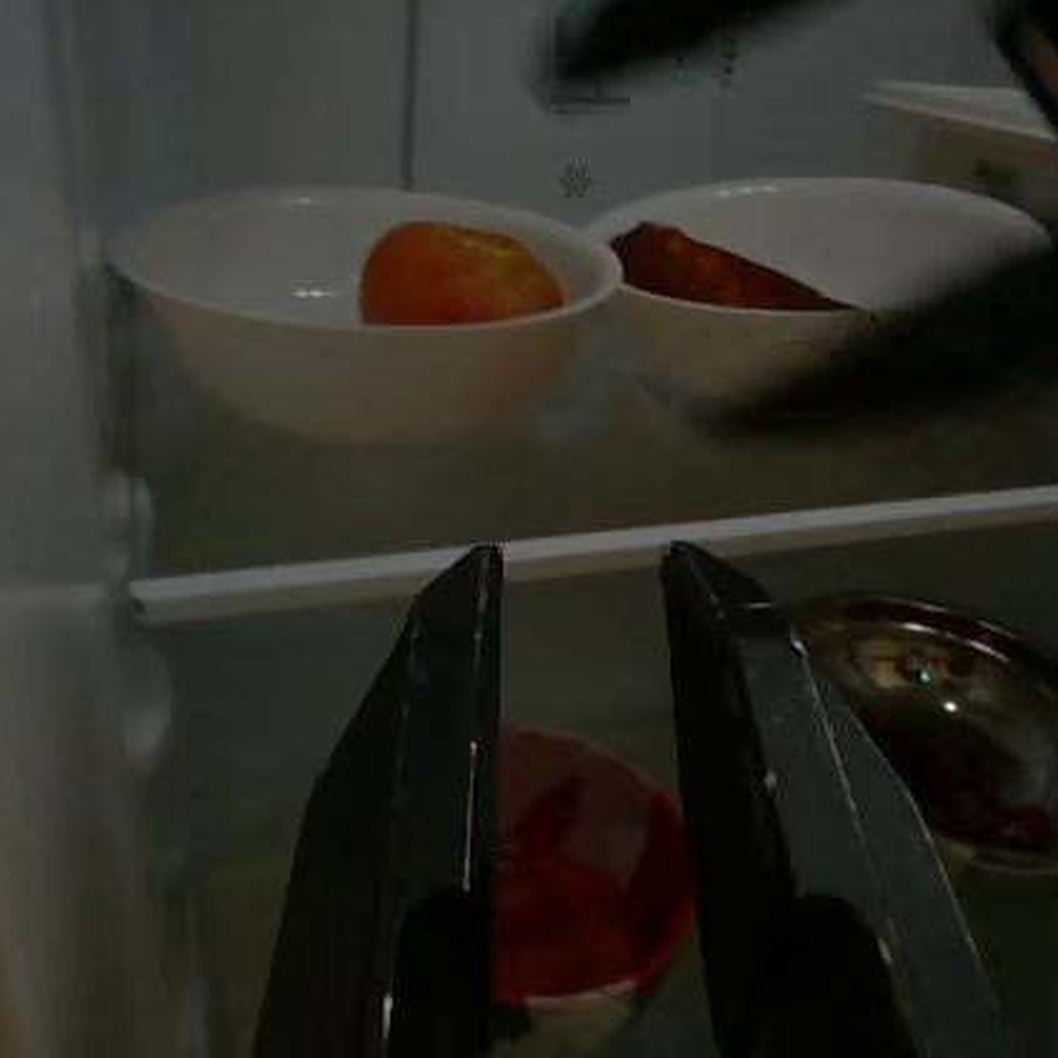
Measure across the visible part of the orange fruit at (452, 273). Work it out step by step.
Physical size ≈ 5.9 cm
Edges: (361, 273), (549, 273)
Size in pixels = 549 - 361 = 188 px
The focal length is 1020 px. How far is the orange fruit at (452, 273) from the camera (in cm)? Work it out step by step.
Depth = focal length × physical size / size in pixels = 1020 × 5.9 / 188 = 32.0 cm
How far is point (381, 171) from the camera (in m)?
0.486
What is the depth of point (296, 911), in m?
0.068
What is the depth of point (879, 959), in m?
0.061
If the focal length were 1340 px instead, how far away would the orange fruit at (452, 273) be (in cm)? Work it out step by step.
Depth = focal length × physical size / size in pixels = 1340 × 5.9 / 188 = 42.1 cm
